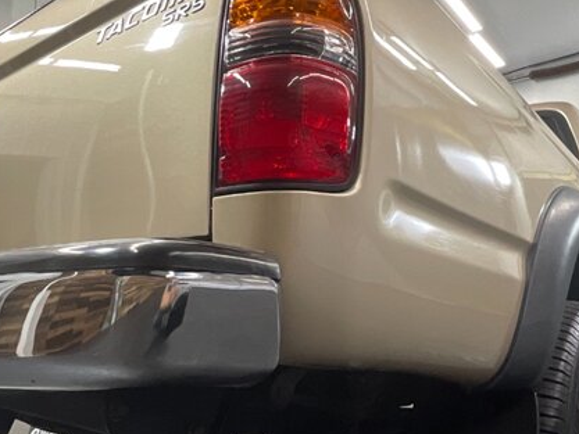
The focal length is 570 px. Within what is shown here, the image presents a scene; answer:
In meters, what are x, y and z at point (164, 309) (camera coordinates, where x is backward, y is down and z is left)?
(-0.59, 0.10, 0.13)

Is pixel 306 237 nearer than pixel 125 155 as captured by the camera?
Yes

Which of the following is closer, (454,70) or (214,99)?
(214,99)

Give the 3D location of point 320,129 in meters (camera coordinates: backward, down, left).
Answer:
(-0.78, -0.12, -0.04)

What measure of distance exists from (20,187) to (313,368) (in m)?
0.67

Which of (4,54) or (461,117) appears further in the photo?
(4,54)

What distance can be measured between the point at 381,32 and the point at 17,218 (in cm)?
73

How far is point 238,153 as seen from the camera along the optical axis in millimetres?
791

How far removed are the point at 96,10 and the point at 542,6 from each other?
7.65 metres

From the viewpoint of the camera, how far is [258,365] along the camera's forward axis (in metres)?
0.64

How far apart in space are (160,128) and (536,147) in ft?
3.02

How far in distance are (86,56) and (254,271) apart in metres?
0.62

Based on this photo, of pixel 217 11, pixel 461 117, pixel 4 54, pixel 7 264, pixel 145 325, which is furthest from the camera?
pixel 4 54

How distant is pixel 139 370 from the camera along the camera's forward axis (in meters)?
0.58

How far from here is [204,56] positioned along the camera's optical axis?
863 mm

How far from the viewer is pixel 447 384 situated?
3.29 ft

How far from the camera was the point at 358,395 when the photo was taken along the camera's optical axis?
3.03ft

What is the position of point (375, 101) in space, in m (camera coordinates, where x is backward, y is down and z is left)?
(-0.84, -0.17, -0.13)

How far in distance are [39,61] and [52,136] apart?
0.20 meters

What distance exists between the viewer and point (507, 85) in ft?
4.66

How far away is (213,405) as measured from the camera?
0.82 meters

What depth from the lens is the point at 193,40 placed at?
89 centimetres

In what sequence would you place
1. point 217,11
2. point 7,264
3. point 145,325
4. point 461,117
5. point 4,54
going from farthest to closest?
point 4,54 → point 461,117 → point 217,11 → point 7,264 → point 145,325
